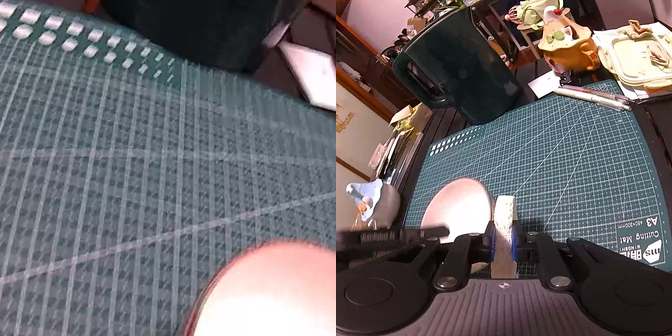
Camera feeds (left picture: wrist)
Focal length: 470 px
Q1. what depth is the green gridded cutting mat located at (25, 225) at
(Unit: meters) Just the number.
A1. 0.203

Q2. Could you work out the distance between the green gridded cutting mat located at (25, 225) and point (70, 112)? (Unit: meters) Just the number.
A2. 0.076

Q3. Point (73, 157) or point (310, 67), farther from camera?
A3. point (310, 67)

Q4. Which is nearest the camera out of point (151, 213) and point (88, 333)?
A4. point (88, 333)

